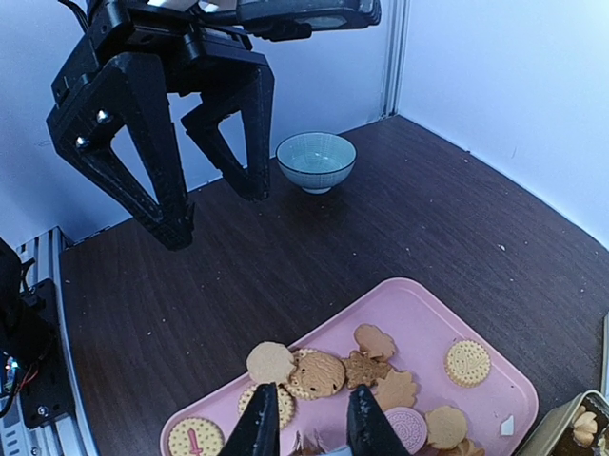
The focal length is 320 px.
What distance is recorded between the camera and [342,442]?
228mm

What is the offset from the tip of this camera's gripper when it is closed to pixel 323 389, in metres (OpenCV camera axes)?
(0.010, 0.084, 0.156)

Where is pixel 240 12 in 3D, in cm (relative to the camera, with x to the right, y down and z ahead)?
(-2.6, -8.1, 10.2)

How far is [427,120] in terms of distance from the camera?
2.127 ft

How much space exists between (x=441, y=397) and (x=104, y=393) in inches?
12.90

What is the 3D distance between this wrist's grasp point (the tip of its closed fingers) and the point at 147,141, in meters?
0.103

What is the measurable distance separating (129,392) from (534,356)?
42.1cm

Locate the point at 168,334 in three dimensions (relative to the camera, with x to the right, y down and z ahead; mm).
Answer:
(-147, 114, 303)

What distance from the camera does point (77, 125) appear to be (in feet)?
0.337

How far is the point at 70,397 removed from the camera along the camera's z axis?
0.764ft

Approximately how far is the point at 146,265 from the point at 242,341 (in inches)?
6.60

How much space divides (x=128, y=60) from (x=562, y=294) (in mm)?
482

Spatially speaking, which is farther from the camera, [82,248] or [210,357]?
[82,248]

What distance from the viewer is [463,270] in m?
0.362

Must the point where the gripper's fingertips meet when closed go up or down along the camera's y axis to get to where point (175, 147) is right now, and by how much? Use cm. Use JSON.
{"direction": "up", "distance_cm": 8.4}

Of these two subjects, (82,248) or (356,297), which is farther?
(82,248)

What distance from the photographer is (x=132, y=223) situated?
1.393ft

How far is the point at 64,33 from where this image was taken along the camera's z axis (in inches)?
10.94

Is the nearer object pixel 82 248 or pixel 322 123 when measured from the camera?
pixel 82 248

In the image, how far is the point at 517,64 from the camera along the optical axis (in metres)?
0.422

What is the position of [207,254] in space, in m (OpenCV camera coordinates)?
(-0.125, 0.035, 0.384)

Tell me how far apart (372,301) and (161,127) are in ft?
0.925

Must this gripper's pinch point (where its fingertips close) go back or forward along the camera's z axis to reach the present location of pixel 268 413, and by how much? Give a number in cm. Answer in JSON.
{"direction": "back", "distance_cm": 1.9}

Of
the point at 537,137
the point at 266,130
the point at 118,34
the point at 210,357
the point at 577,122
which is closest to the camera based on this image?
the point at 118,34

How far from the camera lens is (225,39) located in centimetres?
14.1

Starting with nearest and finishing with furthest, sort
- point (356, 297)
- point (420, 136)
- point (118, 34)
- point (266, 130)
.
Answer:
point (118, 34)
point (266, 130)
point (356, 297)
point (420, 136)

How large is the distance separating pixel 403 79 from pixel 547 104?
32.7cm
